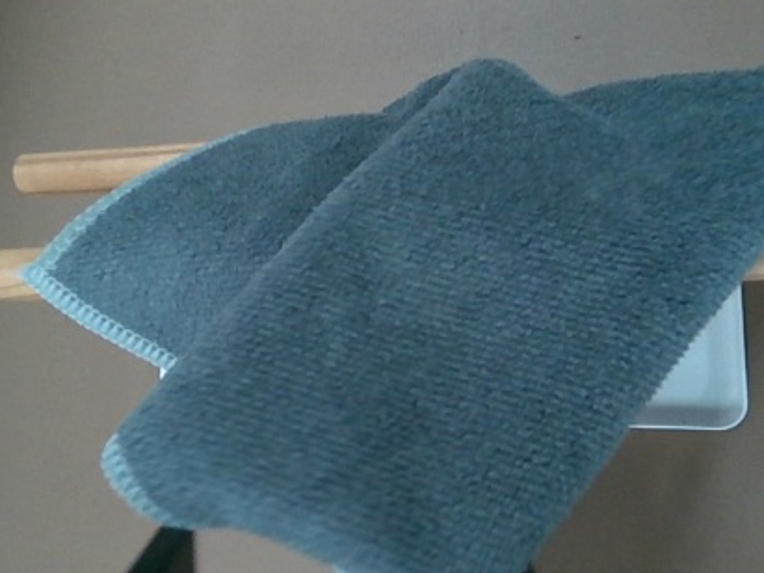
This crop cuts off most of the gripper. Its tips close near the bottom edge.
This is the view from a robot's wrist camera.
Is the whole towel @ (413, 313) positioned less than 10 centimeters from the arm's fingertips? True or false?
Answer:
True.
